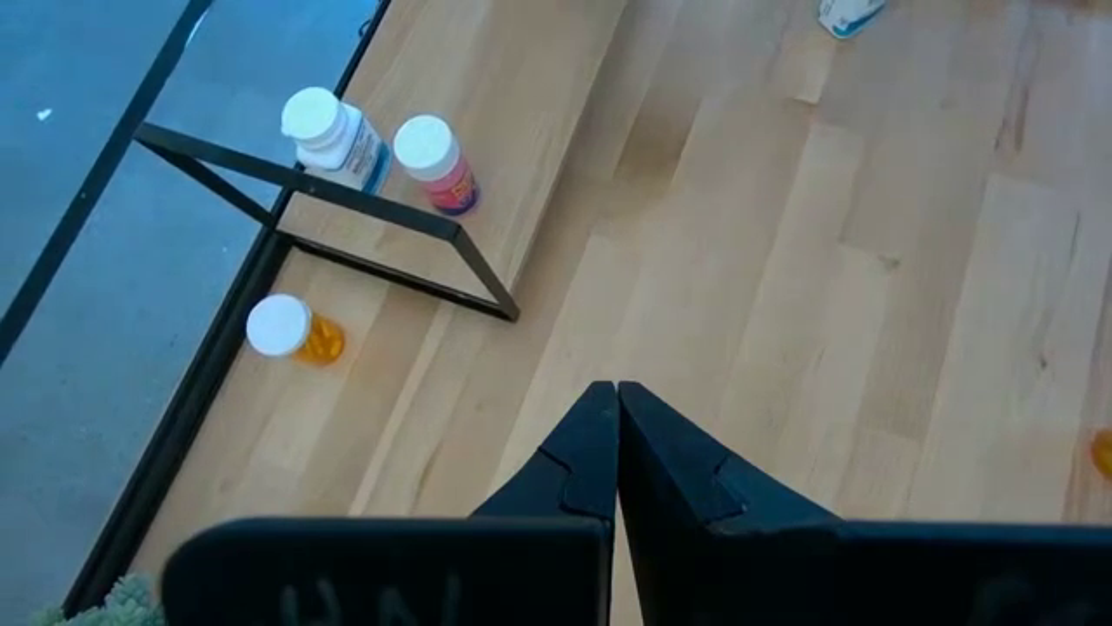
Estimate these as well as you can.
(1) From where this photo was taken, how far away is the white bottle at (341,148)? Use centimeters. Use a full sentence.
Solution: Seen from the camera, the white bottle at (341,148) lies at a depth of 37.9 cm.
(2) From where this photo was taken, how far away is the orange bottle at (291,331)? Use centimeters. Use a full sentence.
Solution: Seen from the camera, the orange bottle at (291,331) lies at a depth of 39.8 cm.
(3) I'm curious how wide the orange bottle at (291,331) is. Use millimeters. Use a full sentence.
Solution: The estimated width of the orange bottle at (291,331) is 38 mm.
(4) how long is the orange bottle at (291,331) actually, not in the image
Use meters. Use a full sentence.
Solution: The length of the orange bottle at (291,331) is about 0.069 m.
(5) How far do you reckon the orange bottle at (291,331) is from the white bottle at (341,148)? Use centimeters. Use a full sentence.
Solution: A string stretched from the orange bottle at (291,331) to the white bottle at (341,148) would measure 13.3 cm.
